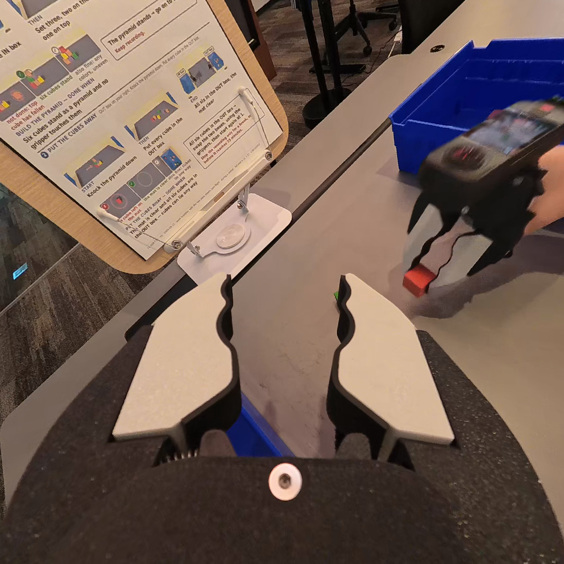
Please estimate how far the point at (417, 460) lies from the point at (40, 331). Answer in mm. Return JSON. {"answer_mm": 2546}
Give me the depth of the point at (18, 324). Answer in mm. Return JSON. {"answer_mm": 2061}
distance camera the point at (417, 460)
Answer in mm. Return JSON. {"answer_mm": 55}
what is distance of the point at (269, 422) to the camera
Answer in mm. Return JSON. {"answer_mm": 341}
checking depth order, the point at (40, 331) or the point at (392, 207) nearer the camera? Return JSON. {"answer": "point at (392, 207)"}
What distance is there between the point at (359, 69) and the point at (269, 422) (mm)? Return JSON. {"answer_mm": 2702}
